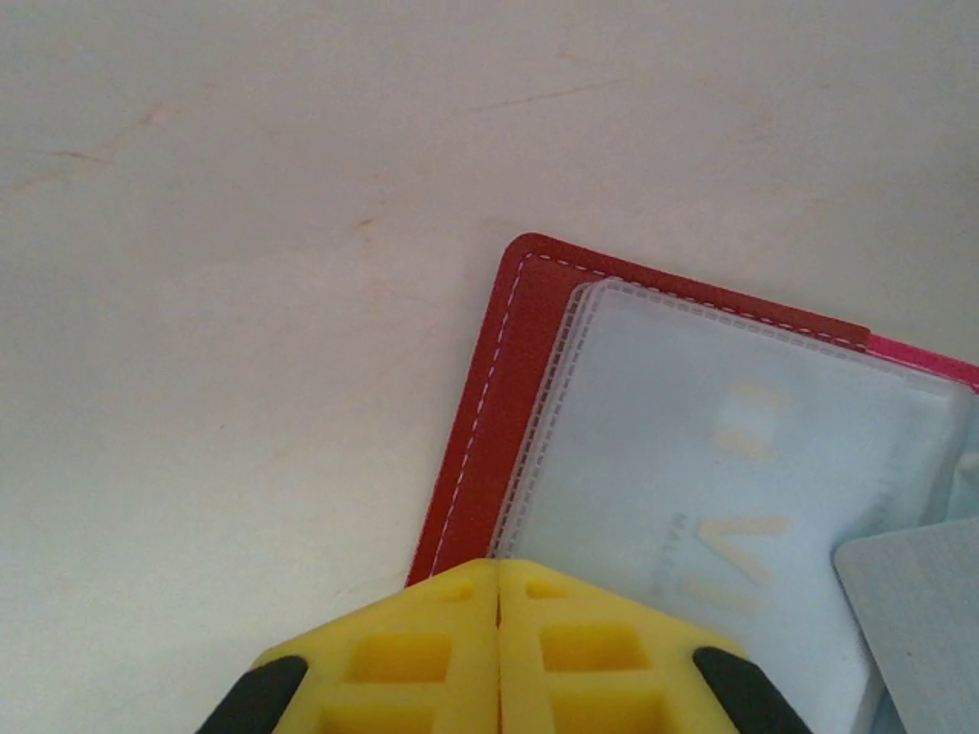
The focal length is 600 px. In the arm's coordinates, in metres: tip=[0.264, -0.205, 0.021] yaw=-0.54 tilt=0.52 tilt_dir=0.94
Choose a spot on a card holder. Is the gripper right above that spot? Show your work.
Card holder: pixel (505, 398)
Spot straight below the gripper: (498, 577)
Gap right in the picture ≈ 0.002 m
Gap up in the picture ≈ 0.029 m
Picture right, in the arm's axes = (cos(yaw), sin(yaw)) = (cos(-0.54), sin(-0.54)) = (0.858, -0.514)
Picture up, in the arm's axes = (-sin(yaw), cos(yaw)) = (0.514, 0.858)
Move = gap right · picture right + gap up · picture up = 0.002 · (0.858, -0.514) + 0.029 · (0.514, 0.858) = (0.017, 0.024) m
Target = tip + move = (0.264, -0.205) + (0.017, 0.024) = (0.281, -0.181) m
Distance to move = √(0.017² + 0.024²) = 0.029 m
Lined up (within 0.02 m)? 0.029 ≥ 0.02, so no
